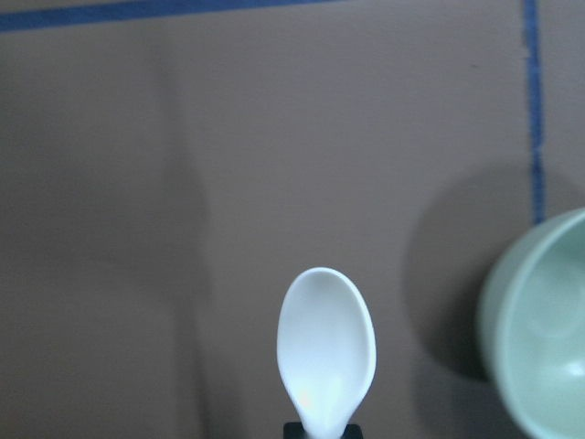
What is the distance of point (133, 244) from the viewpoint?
0.24m

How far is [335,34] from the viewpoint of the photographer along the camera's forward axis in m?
0.24

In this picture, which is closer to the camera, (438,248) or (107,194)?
(107,194)

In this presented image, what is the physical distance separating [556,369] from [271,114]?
24.1 cm

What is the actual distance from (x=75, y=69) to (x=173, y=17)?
0.199 feet

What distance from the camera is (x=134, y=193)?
0.24m

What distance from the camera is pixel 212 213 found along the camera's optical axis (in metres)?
0.24

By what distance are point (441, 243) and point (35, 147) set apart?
0.24 metres

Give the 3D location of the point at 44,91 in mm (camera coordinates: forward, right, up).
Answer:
(232, -136, 71)

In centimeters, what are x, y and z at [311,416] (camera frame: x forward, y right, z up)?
(14.1, 0.6, -6.5)

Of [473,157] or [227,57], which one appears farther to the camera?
[473,157]

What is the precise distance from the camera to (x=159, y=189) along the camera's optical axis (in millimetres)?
241

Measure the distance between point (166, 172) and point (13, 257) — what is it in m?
0.10

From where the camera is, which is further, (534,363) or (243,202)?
(534,363)

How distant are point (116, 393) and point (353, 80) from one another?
22.9 centimetres

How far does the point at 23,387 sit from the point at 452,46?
1.050 ft

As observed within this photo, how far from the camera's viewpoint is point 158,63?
236 mm

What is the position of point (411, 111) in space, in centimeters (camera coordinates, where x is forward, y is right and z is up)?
(25.3, 7.1, 6.6)

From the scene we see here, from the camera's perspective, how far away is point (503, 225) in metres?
0.27

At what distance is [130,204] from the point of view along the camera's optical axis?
0.787 ft

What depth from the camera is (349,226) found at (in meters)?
0.26
